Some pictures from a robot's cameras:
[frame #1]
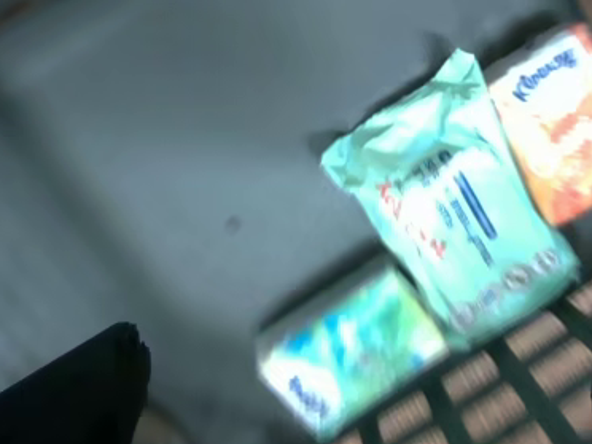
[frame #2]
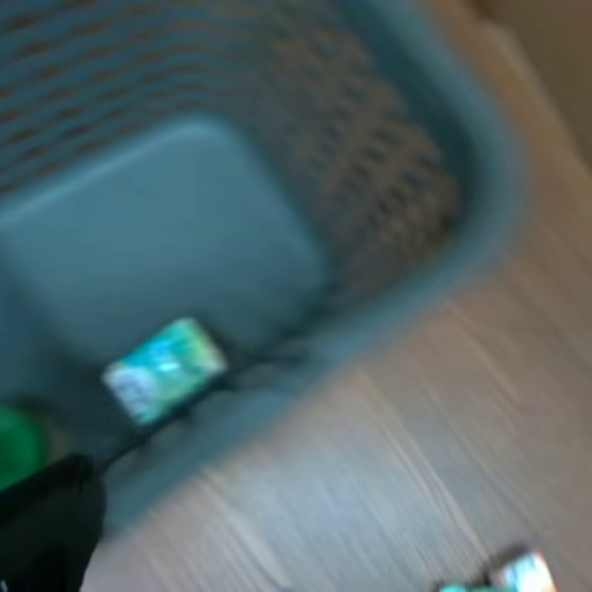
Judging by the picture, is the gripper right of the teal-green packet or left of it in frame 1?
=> Left
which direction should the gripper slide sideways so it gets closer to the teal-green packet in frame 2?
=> Left
